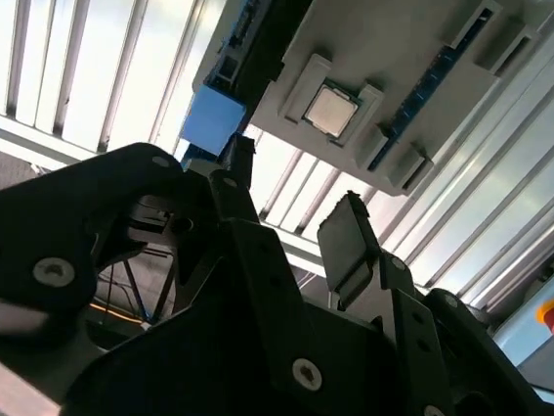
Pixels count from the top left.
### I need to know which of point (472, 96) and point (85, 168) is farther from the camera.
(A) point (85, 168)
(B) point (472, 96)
(B) point (472, 96)

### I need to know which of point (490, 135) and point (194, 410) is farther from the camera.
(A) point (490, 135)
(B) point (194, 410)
(A) point (490, 135)

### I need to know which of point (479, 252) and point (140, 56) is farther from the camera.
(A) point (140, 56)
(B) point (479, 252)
(B) point (479, 252)

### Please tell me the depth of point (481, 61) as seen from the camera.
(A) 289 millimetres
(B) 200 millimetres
(A) 289 millimetres

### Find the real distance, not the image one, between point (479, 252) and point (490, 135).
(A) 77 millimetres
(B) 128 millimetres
(B) 128 millimetres

